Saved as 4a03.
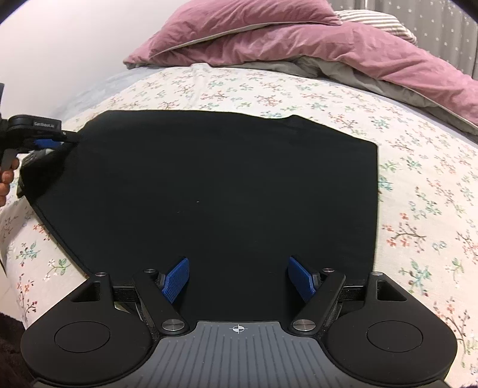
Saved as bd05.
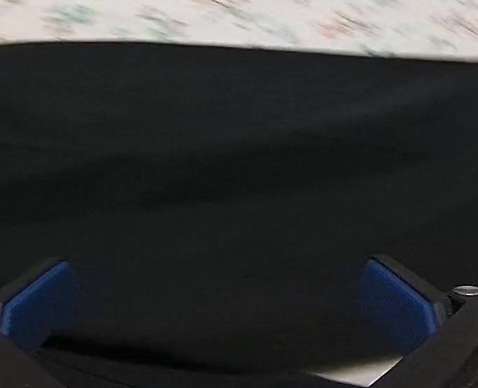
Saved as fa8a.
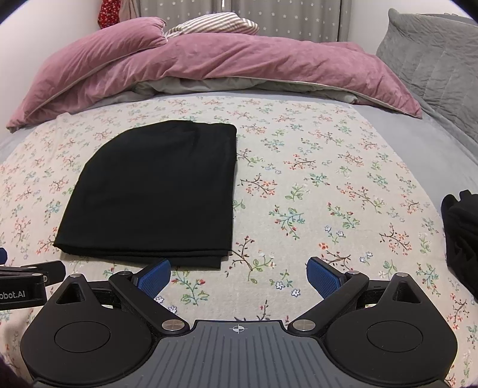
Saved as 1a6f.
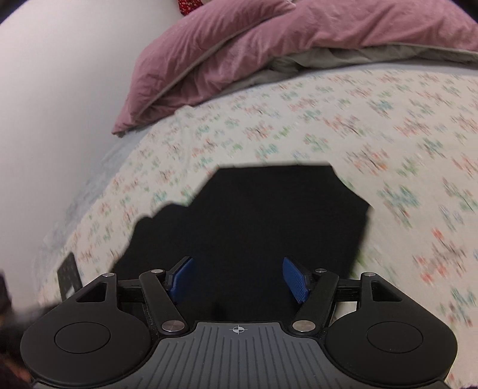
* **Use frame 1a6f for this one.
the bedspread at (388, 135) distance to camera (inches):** 9
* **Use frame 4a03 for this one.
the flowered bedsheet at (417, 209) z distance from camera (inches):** 8
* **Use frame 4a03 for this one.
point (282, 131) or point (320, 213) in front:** point (320, 213)
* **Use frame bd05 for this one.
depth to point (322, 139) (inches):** 12
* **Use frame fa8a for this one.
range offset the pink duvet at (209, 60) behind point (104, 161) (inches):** 12
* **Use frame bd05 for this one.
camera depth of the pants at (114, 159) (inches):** 11
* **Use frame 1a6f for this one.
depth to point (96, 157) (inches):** 45
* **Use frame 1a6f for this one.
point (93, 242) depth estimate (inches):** 16
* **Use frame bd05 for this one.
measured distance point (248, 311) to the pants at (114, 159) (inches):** 4
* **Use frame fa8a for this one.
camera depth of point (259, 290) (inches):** 8
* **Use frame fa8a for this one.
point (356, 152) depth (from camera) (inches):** 16
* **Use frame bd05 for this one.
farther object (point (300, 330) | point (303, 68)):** point (303, 68)
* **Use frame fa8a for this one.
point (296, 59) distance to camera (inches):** 23
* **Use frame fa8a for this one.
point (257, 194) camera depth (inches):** 12
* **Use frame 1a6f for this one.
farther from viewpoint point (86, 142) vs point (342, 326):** point (86, 142)
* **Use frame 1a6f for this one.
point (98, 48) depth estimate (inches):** 40
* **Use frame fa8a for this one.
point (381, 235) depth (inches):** 10
